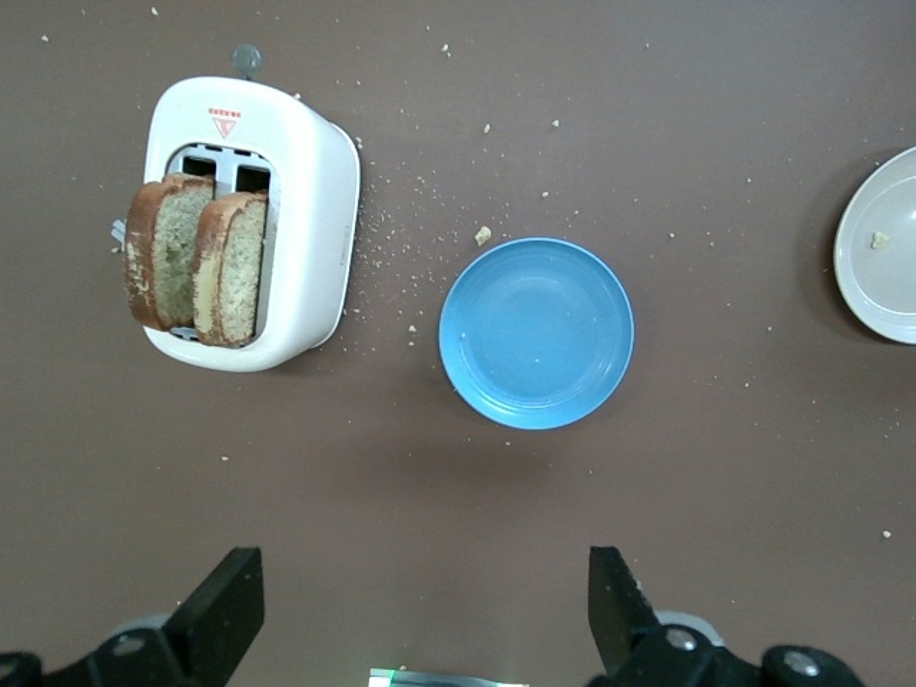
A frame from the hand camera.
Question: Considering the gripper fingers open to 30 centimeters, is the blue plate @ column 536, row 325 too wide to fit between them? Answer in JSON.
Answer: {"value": false}

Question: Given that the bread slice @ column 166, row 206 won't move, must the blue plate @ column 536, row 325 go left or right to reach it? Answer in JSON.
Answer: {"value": "left"}

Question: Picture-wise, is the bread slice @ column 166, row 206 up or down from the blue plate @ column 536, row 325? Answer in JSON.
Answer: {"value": "up"}

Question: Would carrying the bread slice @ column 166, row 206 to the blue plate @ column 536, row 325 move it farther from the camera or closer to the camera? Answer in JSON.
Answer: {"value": "farther"}

